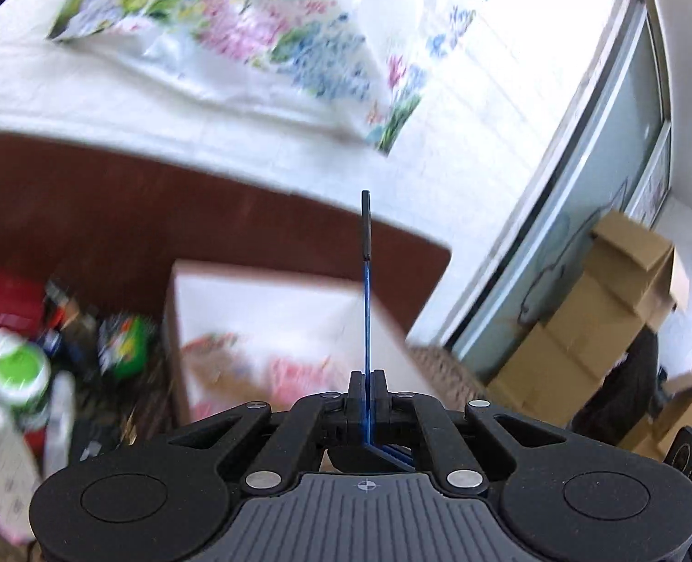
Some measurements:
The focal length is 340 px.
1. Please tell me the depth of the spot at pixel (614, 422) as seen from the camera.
139.9 cm.
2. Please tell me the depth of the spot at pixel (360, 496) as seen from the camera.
5.3 cm.
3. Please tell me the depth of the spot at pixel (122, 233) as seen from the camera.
33.2 cm.
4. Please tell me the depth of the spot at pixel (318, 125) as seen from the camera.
39.6 cm.
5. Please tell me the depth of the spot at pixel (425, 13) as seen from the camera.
32.8 cm.
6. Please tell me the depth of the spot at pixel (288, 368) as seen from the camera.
43.1 cm.
